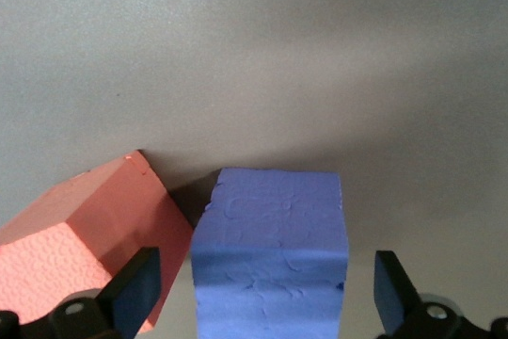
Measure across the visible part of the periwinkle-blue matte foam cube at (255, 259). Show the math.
Real size ~ 5.9 cm
Opposite edges: (192, 257), (346, 264)
Apparent size = sqrt((346 - 192)**2 + (264 - 257)**2) = 154 px
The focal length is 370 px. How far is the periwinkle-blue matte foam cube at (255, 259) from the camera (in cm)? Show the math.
Distance = focal length * real size / apparent size = 370 * 5.9 / 154 = 14.2 cm
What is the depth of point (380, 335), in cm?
8.8
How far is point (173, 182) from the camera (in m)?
0.19
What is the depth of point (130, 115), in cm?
17.9
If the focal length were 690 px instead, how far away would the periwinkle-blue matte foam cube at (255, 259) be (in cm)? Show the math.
Distance = focal length * real size / apparent size = 690 * 5.9 / 154 = 26.4 cm
